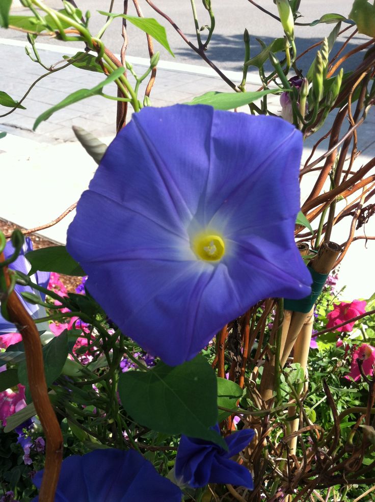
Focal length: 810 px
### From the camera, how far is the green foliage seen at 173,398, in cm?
Looks like 32.1 centimetres.

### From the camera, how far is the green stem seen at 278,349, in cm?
Looks like 44.7 centimetres.

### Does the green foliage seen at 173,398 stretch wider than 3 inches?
No

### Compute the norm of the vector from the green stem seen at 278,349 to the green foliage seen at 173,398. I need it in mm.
Roughly 138 millimetres.

